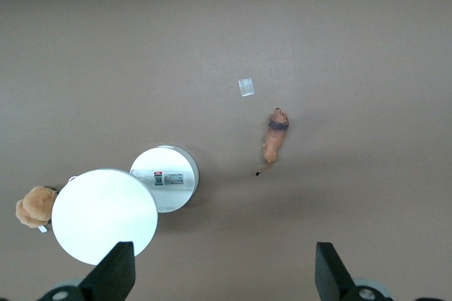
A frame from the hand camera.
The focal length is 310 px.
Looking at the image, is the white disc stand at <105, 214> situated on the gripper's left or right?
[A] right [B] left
B
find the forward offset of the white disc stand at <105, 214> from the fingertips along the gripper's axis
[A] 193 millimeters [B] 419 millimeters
A
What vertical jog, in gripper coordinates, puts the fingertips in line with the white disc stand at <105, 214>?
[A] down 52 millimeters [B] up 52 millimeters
A
